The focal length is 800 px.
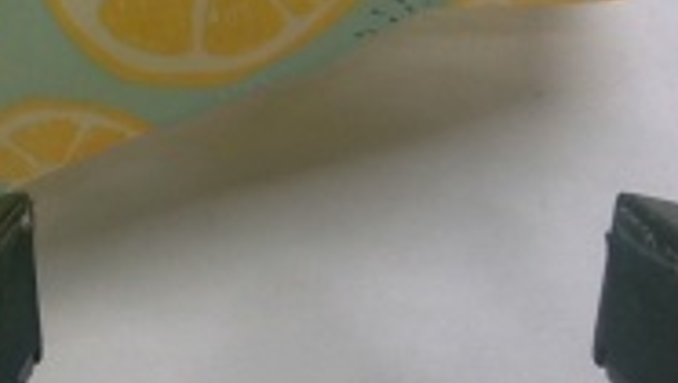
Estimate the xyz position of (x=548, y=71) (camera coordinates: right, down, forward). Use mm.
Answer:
(47, -27, 187)

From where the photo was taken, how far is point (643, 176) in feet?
0.562

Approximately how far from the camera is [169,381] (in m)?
0.139

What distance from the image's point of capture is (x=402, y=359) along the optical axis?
0.145 meters

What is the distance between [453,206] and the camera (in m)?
0.165

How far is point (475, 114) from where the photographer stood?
0.178m

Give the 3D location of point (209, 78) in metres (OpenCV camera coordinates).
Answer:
(-0.020, -0.017, 0.118)

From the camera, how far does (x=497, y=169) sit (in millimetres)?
170

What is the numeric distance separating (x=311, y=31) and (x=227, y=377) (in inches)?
2.51

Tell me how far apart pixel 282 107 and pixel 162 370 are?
2.57 inches

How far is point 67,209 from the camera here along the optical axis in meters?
0.159

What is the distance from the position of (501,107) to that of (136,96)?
90mm

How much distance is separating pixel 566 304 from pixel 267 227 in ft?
0.192

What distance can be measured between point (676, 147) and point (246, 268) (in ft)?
0.311

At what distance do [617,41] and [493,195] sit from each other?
55mm

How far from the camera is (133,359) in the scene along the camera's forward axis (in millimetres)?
141

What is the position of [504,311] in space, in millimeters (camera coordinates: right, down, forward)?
(30, 22, 152)

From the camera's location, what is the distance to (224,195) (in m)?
0.163
